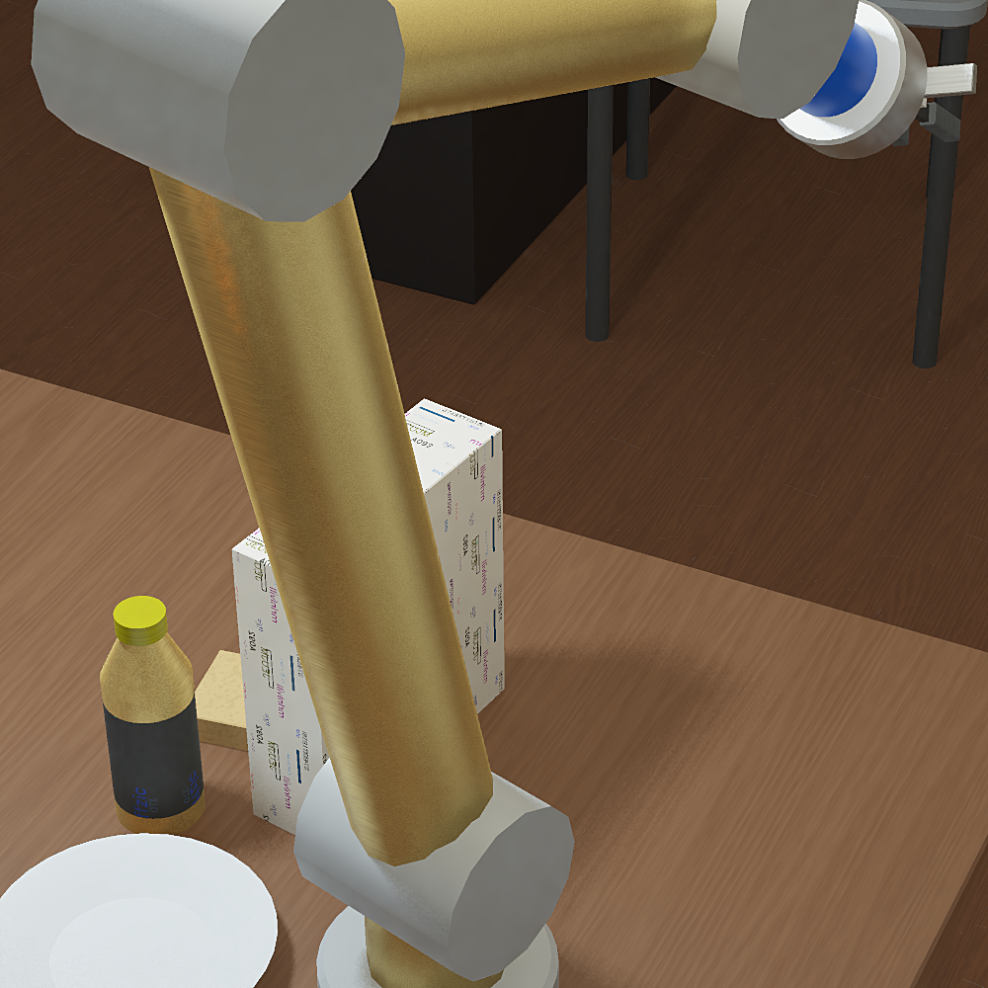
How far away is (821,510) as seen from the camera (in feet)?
9.852

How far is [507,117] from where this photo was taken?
3.276 meters

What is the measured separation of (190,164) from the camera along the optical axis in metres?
1.091

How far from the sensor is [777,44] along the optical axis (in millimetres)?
1347

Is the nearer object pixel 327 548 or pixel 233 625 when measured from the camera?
pixel 327 548

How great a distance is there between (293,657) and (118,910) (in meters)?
0.184

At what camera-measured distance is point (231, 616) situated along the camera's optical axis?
6.049 ft

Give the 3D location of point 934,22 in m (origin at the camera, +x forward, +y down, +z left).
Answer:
(2.959, -0.498, -0.464)

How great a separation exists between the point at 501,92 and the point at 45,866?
0.618 m

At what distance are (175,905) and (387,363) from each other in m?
0.504

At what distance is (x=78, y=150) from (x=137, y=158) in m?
2.568

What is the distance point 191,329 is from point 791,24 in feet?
6.613

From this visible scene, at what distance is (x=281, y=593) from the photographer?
1332mm

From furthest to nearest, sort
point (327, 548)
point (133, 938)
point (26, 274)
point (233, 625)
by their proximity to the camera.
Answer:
point (26, 274) > point (233, 625) > point (133, 938) > point (327, 548)

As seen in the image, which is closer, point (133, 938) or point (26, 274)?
point (133, 938)

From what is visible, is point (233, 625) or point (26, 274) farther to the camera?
point (26, 274)

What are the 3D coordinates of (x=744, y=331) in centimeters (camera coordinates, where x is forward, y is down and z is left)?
(328.7, -19.0, -29.3)

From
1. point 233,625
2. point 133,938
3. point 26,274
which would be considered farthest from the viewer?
point 26,274

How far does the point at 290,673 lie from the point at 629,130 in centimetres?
204.2

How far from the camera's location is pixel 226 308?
46.26 inches

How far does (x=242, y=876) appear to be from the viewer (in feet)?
5.313

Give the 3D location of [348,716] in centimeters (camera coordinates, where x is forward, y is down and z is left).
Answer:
(136.4, 10.8, 7.1)

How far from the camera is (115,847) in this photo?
1.641 metres
